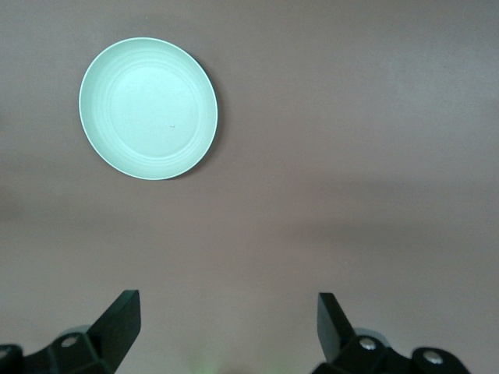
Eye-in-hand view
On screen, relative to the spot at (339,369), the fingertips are higher.
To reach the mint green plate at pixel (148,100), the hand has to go left.
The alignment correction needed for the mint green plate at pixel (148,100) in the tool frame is 0.160m left and 0.166m up.
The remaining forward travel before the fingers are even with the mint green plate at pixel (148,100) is 0.368m.
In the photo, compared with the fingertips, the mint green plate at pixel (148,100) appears higher.
